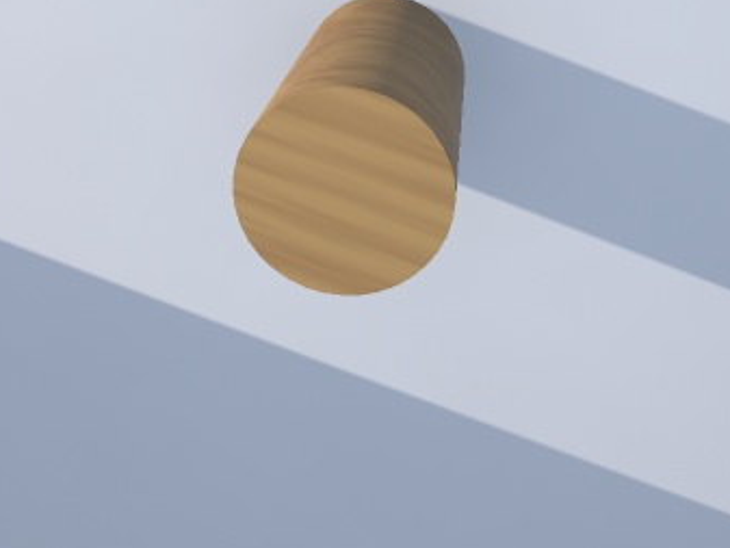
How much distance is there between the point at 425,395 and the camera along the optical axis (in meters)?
0.256

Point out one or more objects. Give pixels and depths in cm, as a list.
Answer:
- cylinder (358,150): 15.9 cm

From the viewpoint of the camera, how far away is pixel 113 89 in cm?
23.2

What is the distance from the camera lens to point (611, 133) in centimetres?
22.5

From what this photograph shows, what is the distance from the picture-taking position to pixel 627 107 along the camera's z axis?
22.2 cm
